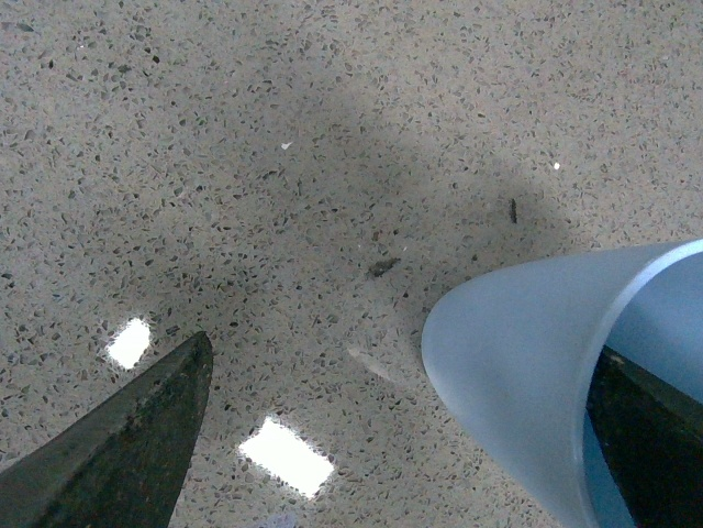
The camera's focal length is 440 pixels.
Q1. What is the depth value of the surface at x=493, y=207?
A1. About 19.2 centimetres from the camera.

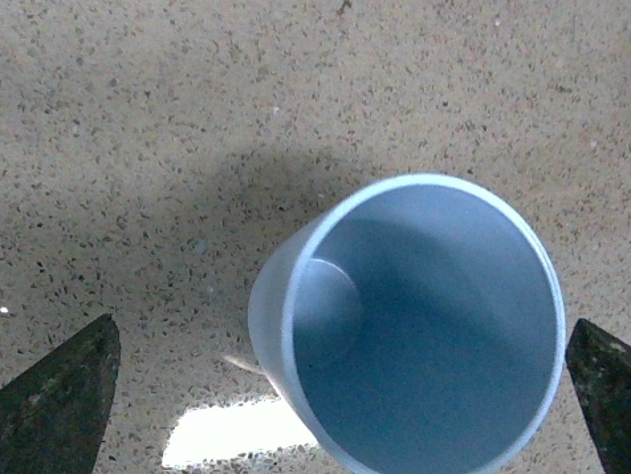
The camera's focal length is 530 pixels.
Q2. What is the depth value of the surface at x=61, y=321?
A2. About 19.9 centimetres from the camera.

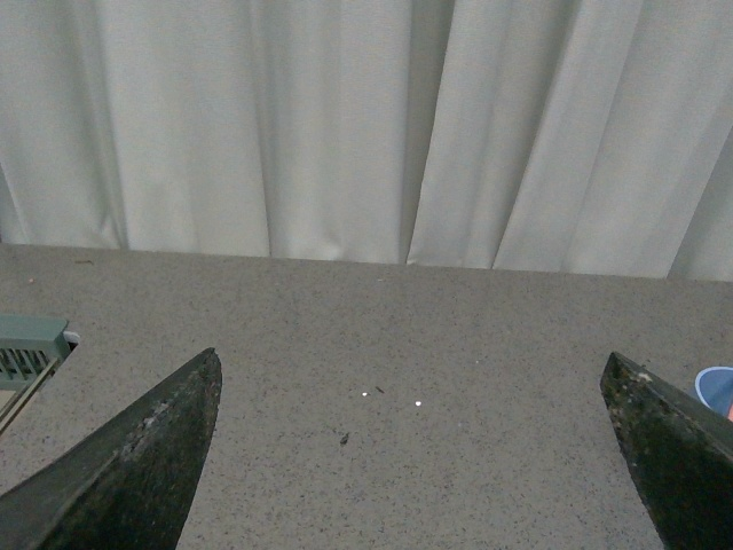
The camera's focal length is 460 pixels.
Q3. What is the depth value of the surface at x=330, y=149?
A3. About 58.7 centimetres from the camera.

